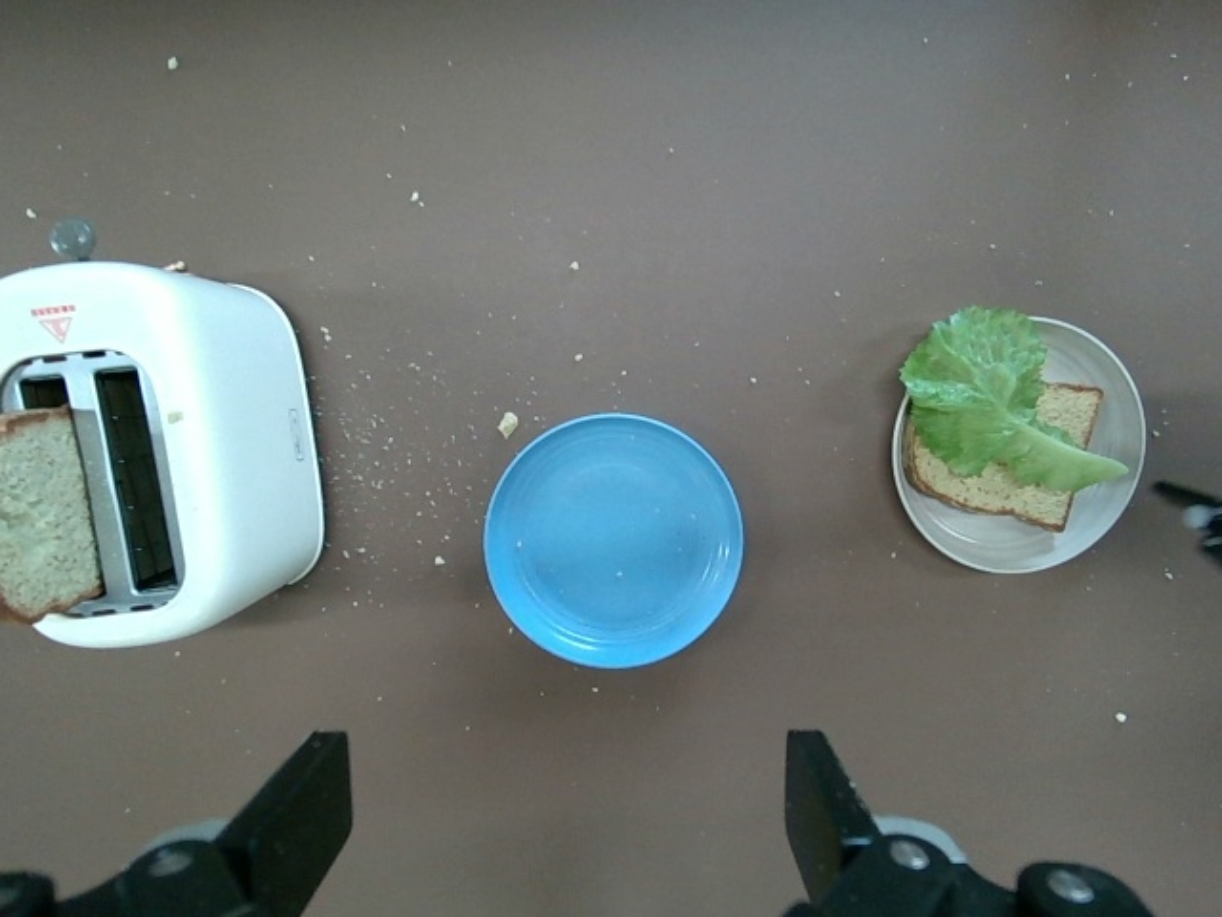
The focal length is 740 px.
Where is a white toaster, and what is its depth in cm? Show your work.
Location: (176, 367)
Opposite edges: (133, 264), (190, 632)
Size in the image = sqrt((190 - 133)**2 + (632 - 264)**2) = 372 px
Physical size ~ 21.2 cm
Distance from the camera = focal length * physical size / size in the image = 740 * 21.2 / 372 = 42.2 cm
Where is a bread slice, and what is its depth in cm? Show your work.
Location: (48, 543)
Opposite edges: (51, 409), (51, 612)
Size in the image = 612 - 409 = 203 px
Physical size ~ 10.9 cm
Distance from the camera = focal length * physical size / size in the image = 740 * 10.9 / 203 = 39.7 cm
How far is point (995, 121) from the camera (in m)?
0.559
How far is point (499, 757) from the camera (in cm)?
60.8
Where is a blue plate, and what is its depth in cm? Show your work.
Location: (613, 533)
Opposite edges: (485, 541), (741, 541)
Size in the image = 741 - 485 = 256 px
Physical size ~ 19.7 cm
Distance from the camera = focal length * physical size / size in the image = 740 * 19.7 / 256 = 56.9 cm
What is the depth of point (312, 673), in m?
0.597
